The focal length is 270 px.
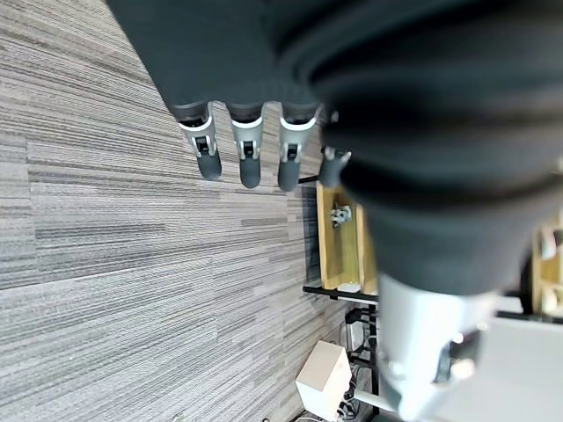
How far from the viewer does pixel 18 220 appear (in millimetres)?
525

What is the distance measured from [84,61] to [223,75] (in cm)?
77.2

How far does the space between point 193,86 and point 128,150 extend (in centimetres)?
73.4

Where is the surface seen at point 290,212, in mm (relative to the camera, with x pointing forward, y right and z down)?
(1282, 18, -71)

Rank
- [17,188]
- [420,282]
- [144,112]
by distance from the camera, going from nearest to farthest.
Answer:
1. [420,282]
2. [17,188]
3. [144,112]

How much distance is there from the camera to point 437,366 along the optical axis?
115 millimetres

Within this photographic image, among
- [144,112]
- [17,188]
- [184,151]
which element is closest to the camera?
[17,188]

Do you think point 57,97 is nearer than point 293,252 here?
Yes

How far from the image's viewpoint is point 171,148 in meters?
0.79

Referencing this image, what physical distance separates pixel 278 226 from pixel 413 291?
112.2 centimetres

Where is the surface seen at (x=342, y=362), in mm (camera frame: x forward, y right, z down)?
(1386, 282, 687)

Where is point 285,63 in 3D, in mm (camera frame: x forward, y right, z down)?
(69, 0, -42)

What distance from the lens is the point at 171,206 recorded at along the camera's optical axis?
0.79 metres

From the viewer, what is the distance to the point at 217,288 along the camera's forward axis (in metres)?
0.93

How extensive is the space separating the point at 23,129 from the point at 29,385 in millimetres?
509

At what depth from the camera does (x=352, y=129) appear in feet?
0.21

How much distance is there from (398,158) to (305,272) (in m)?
1.35

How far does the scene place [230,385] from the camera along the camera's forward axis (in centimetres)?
96.3

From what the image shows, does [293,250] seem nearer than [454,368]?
No

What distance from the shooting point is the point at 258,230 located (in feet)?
3.58

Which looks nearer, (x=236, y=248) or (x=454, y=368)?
(x=454, y=368)

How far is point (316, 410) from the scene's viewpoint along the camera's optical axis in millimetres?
1339

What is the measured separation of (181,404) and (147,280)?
1.314ft
